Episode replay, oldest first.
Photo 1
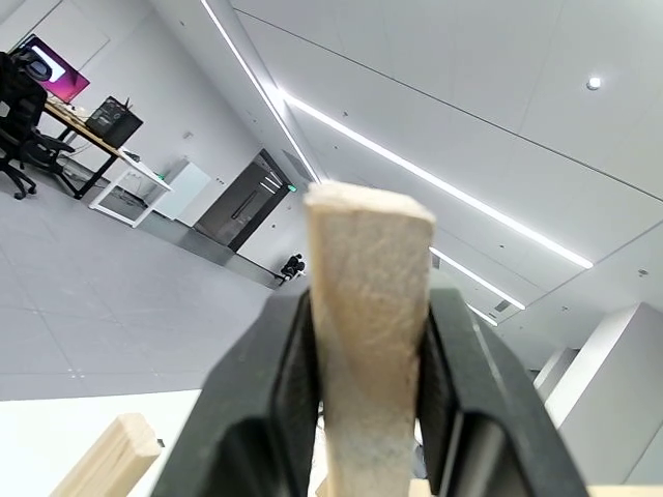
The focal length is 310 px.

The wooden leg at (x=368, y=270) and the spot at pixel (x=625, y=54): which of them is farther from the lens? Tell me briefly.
The farther one is the spot at pixel (x=625, y=54).
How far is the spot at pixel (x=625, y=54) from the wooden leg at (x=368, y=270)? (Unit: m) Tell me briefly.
Approximately 2.192 m.
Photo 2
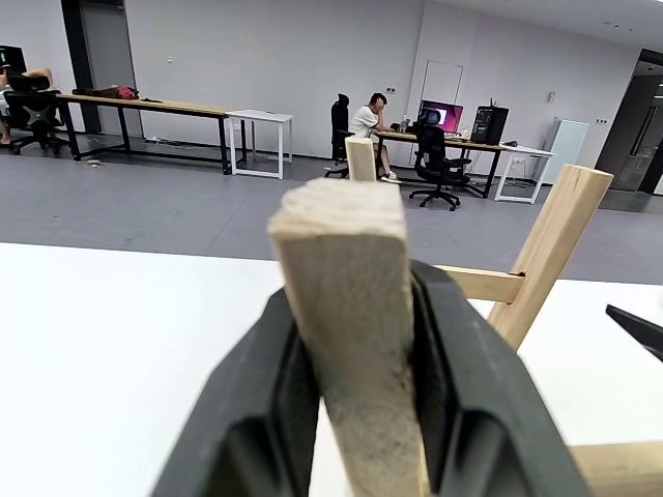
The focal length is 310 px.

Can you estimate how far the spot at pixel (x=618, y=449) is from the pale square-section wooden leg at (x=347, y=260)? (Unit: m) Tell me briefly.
I get 0.156 m.
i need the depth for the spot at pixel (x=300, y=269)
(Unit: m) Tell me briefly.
About 0.060 m from the camera.
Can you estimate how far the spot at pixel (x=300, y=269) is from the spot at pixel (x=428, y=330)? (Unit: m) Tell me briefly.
About 0.028 m.
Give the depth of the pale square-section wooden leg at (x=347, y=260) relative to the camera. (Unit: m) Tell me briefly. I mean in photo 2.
I'd say 0.059 m.
